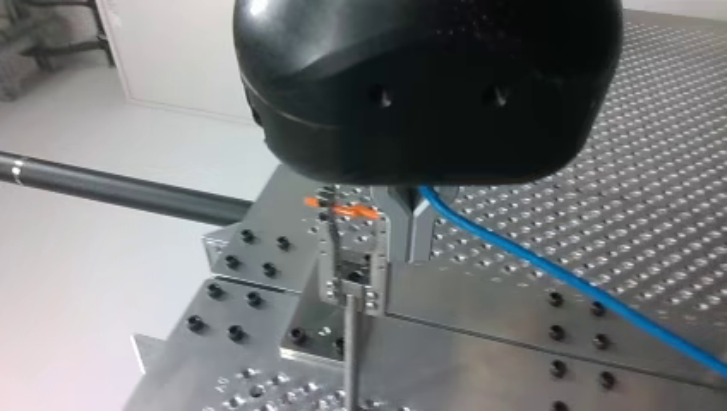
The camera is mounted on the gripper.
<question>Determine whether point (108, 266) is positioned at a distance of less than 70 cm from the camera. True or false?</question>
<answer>False</answer>
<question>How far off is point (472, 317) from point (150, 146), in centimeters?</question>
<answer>159</answer>
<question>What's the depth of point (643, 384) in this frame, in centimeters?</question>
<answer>34</answer>
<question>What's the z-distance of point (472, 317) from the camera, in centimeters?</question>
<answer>37</answer>
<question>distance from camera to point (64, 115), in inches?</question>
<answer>72</answer>
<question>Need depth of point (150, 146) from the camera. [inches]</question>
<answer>68</answer>
